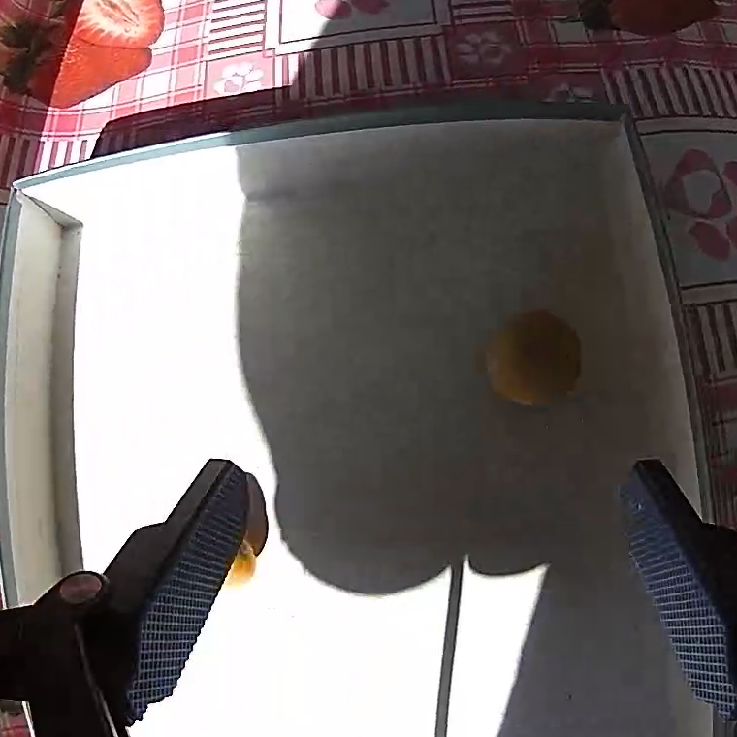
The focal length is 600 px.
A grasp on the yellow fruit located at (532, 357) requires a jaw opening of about 0.03 meters.
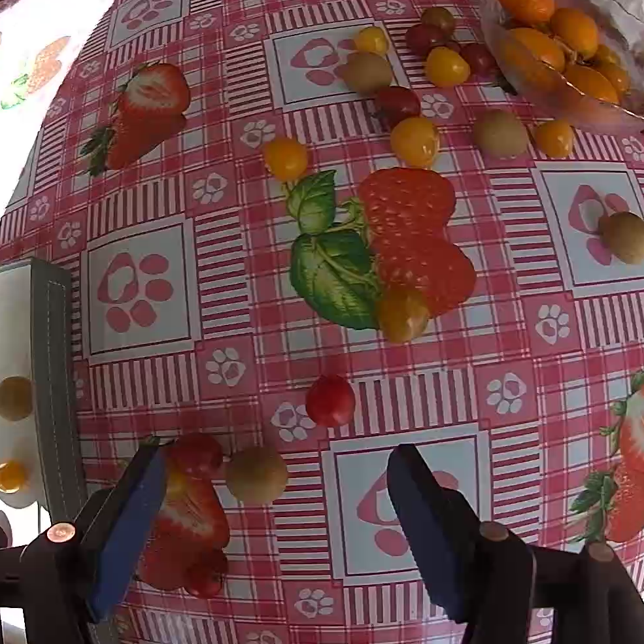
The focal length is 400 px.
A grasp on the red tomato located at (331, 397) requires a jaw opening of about 0.02 meters.
